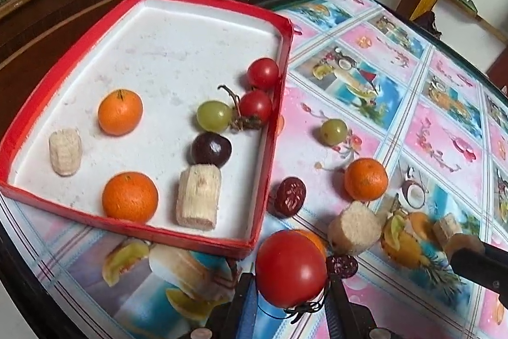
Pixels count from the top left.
Is the breadth of the red tomato at (289, 265) smaller than 0.07 meters? Answer yes or no.
Yes
Planning a pinch grasp: is the dark date at (292, 192) narrower than the 0.04 meters finger gap? Answer yes or no.
Yes
Which is farther out, the dark date at (292, 192) or the red tomato at (289, 265)?
The dark date
Looking at this photo, is the green grape at (213, 115) or the red-rimmed white tray farther from where the picture was taken?
The red-rimmed white tray
